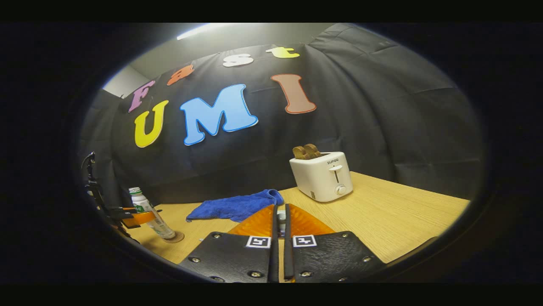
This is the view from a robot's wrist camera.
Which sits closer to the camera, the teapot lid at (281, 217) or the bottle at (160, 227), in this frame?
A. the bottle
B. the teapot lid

B

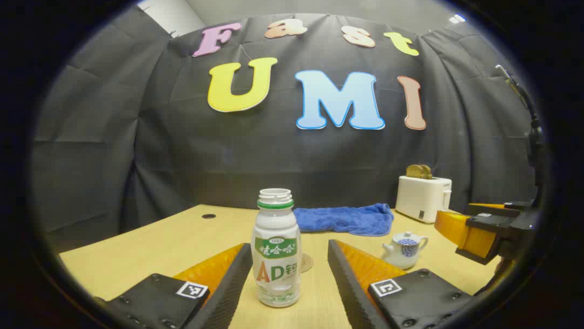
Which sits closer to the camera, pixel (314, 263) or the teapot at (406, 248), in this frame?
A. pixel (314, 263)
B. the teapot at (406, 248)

B

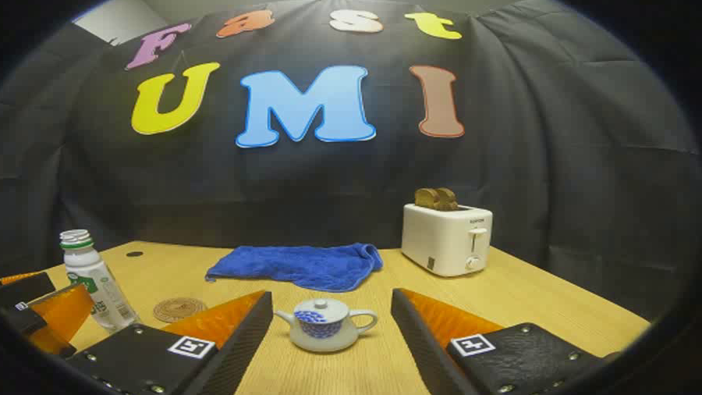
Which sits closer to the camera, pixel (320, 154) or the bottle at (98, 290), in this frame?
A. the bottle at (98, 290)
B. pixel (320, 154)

A

